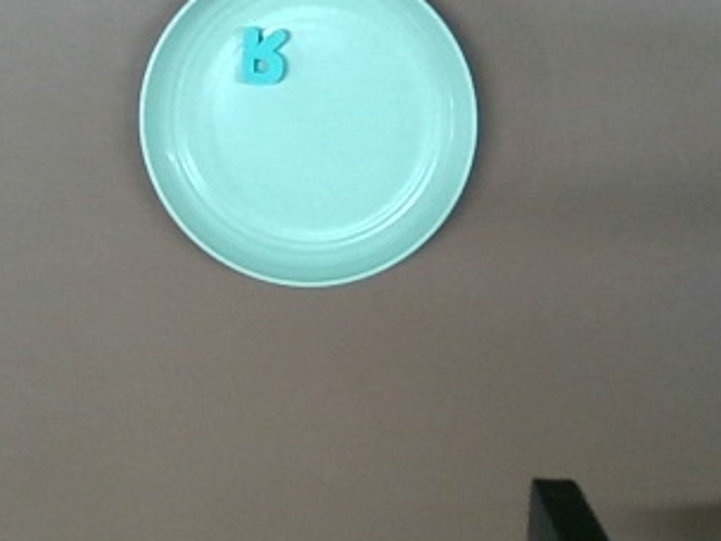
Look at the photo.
What depth does the camera see point (x=93, y=231) at? Tell me briefly.
Answer: Estimated at 58.7 centimeters.
Does point (x=162, y=504) lie beyond 30 centimeters of the camera?
Answer: yes
What's the depth of the mint green plate at (x=387, y=221) in this frame? Tell me briefly.
Answer: Somewhere near 57.1 centimeters.
